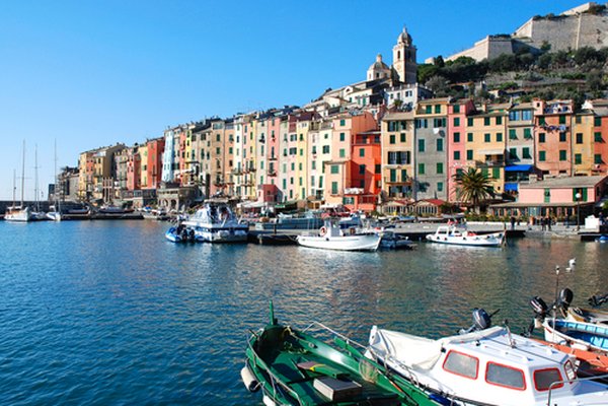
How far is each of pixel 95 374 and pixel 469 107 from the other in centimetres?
6379

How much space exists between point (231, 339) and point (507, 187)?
54072 millimetres

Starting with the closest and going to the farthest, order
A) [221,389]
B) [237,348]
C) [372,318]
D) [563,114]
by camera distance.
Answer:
[221,389] < [237,348] < [372,318] < [563,114]

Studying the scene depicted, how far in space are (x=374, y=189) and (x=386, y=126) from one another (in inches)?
359

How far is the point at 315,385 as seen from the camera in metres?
11.6

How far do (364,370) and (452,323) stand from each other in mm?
8637

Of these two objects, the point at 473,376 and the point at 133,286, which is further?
the point at 133,286

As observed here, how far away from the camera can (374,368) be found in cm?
1230

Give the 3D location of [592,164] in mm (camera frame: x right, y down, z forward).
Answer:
(34903, -4601, 62219)

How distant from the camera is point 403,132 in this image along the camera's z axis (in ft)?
234

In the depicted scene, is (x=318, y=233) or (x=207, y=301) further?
(x=318, y=233)

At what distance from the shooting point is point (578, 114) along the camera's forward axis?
63.2 meters

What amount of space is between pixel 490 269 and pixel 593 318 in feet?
55.1

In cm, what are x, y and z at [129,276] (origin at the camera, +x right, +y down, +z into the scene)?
(-1092, 459, 3209)

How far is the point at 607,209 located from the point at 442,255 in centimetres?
2393

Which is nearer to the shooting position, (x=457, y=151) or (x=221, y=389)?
(x=221, y=389)

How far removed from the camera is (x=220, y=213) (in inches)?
2176

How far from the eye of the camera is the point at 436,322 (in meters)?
20.0

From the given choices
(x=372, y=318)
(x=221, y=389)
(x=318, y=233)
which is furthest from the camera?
(x=318, y=233)

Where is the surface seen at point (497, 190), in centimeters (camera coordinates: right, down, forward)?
(2416, -159, 6431)

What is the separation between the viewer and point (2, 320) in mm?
21281

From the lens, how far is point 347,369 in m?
13.0

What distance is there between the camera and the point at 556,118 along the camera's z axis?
63938mm
